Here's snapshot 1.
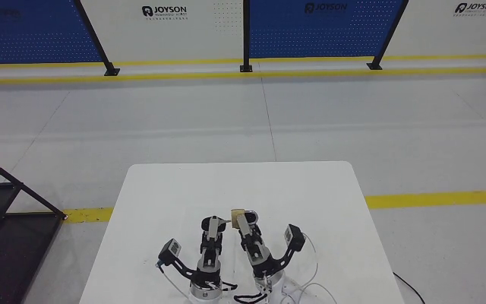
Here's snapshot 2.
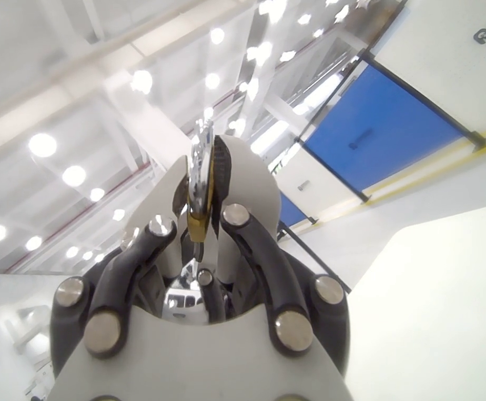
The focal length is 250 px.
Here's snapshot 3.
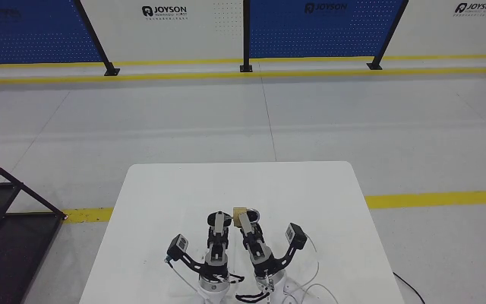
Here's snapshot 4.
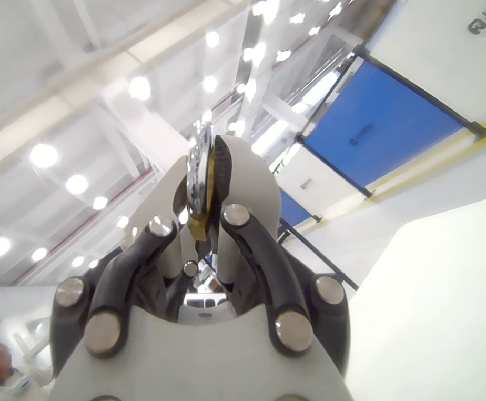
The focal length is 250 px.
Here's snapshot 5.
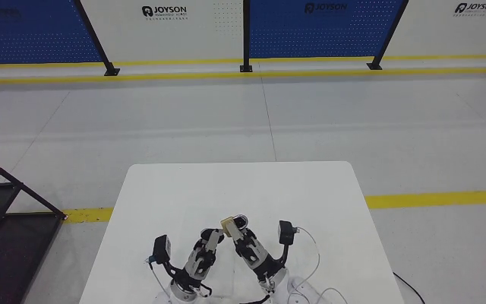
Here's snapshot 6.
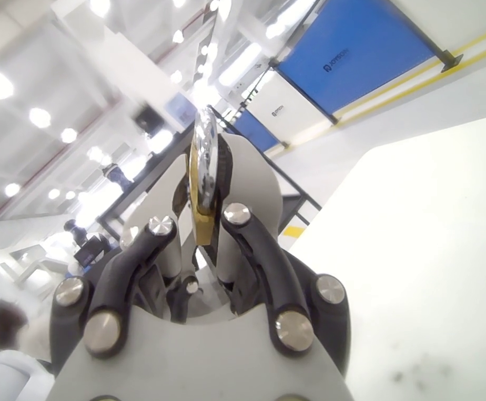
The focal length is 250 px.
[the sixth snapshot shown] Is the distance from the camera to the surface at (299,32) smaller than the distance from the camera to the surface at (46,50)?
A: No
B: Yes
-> B
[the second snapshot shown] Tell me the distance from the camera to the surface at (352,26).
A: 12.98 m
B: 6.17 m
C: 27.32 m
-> B
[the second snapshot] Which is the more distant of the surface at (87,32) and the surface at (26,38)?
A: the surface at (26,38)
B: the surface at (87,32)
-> B
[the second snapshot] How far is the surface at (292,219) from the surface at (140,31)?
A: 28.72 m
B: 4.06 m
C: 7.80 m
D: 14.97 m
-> B
